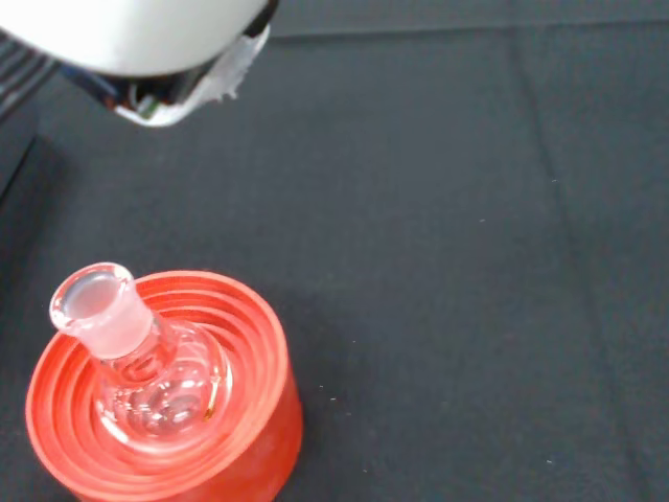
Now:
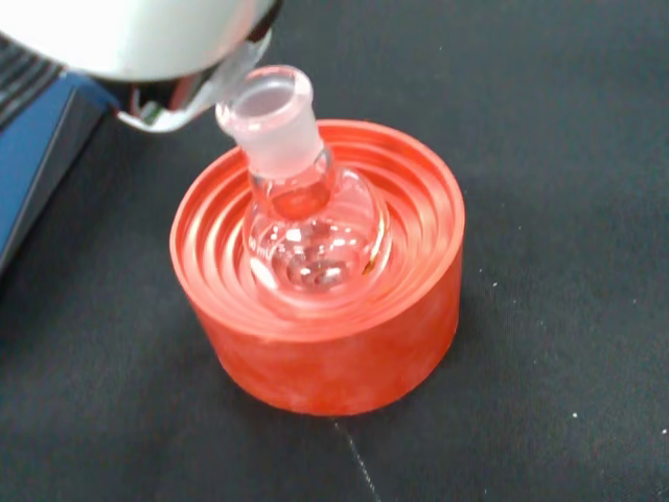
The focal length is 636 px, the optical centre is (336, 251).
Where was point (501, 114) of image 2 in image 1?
[339, 230]
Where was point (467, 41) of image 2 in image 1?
[310, 159]
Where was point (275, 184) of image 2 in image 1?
[116, 361]
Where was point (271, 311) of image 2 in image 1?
[124, 463]
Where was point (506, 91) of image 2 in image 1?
[343, 208]
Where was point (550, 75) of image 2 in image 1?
[380, 190]
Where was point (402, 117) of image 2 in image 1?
[254, 238]
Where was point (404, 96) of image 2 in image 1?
[255, 217]
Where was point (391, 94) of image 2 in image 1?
[244, 216]
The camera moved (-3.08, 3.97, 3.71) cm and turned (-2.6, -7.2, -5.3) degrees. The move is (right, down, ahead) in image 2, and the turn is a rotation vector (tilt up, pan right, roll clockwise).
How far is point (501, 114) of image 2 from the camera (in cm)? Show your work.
Match in image 1: (339, 230)
Lens distortion: small
Without the rotation = (339, 230) rotated by (2.6, 7.2, 5.3) degrees = (423, 205)
Parallax in y = 205 - 114 = 91 px
Pixels from centre = 205 - 251 = -46 px
Depth = (focal length * move down - pixels from centre * move ahead) / parallax = (636 * 3.97 - (-46) * 3.71) / 91 = (2524.92 - (-170.66)) / 91 = 2695.58 / 91 = 29.6 cm
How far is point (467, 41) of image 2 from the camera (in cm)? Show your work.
Match in image 1: (310, 159)
Lens distortion: small
Without the rotation = (310, 159) rotated by (2.6, 7.2, 5.3) degrees = (400, 131)
Parallax in y = 131 - 41 = 90 px
Pixels from centre = 131 - 251 = -120 px
Depth = (focal length * move down - pixels from centre * move ahead) / parallax = (636 * 3.97 - (-120) * 3.71) / 90 = (2524.92 - (-445.2)) / 90 = 2970.12 / 90 = 33.0 cm
